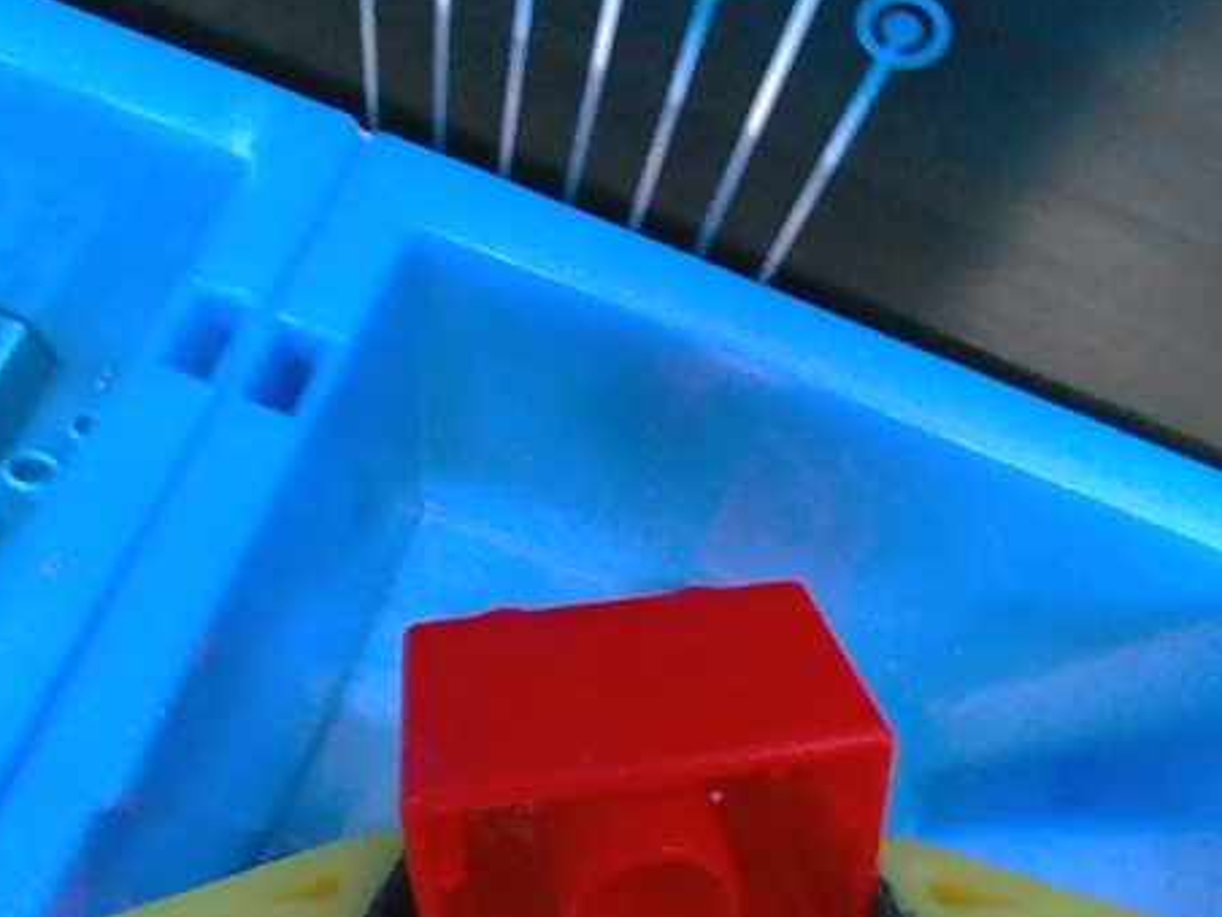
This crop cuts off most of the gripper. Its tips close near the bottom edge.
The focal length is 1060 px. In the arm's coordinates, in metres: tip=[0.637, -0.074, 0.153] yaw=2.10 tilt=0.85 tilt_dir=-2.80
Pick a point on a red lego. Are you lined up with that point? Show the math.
Red lego: pixel (633, 750)
Where the gripper would land, going straight down: (633, 888)
Error right in the picture ≈ -0.005 m
Error up in the picture ≈ 0.009 m
Picture right, in the arm's axes = (cos(yaw), sin(yaw)) = (cos(2.10), sin(2.10)) = (-0.505, 0.863)
Picture up, in the arm's axes = (-sin(yaw), cos(yaw)) = (-0.863, -0.505)
Move = error right · picture right + error up · picture up = -0.005 · (-0.505, 0.863) + 0.009 · (-0.863, -0.505) = (-0.005, -0.009) m
Goal = tip + move = (0.637, -0.074) + (-0.005, -0.009) = (0.632, -0.083) m
Length of the move = √((-0.005)² + (-0.009)²) = 0.010 m
Lined up (within 0.02 m)? 0.010 < 0.02, so yes
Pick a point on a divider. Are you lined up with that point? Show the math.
Divider: pixel (255, 396)
Where the gripper would land, going straight down: (633, 888)
Error right in the picture ≈ -0.042 m
Error up in the picture ≈ 0.056 m
Picture right, in the arm's axes = (cos(yaw), sin(yaw)) = (cos(2.10), sin(2.10)) = (-0.505, 0.863)
Picture up, in the arm's axes = (-sin(yaw), cos(yaw)) = (-0.863, -0.505)
Move = error right · picture right + error up · picture up = -0.042 · (-0.505, 0.863) + 0.056 · (-0.863, -0.505) = (-0.027, -0.065) m
Goal = tip + move = (0.637, -0.074) + (-0.027, -0.065) = (0.610, -0.139) m
Length of the move = √((-0.027)² + (-0.065)²) = 0.070 m
Lined up (within 0.02 m)? 0.070 ≥ 0.02, so no
